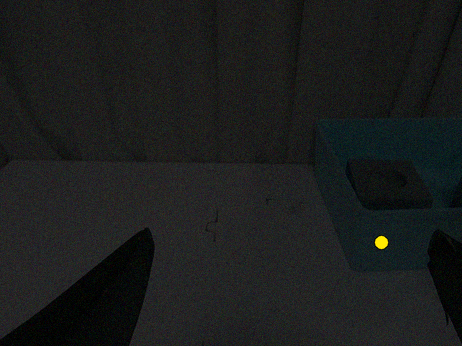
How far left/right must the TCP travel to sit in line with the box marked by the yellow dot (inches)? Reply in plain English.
Estimate: 5.3 inches to the right.

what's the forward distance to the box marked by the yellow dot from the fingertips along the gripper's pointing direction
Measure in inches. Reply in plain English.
Around 8.0 inches to go.

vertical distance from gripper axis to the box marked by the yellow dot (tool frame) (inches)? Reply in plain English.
It's 7.7 inches down.

